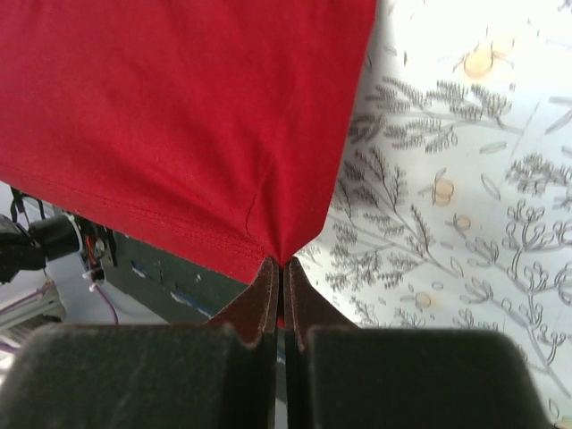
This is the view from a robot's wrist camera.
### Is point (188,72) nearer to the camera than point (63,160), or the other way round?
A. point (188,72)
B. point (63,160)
A.

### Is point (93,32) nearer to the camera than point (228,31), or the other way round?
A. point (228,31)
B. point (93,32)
A.

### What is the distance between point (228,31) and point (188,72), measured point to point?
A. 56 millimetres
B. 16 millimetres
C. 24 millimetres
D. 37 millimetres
D.

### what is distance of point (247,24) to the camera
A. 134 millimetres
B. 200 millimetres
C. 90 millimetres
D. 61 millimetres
B.

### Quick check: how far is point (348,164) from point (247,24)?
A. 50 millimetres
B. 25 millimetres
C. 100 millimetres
C.

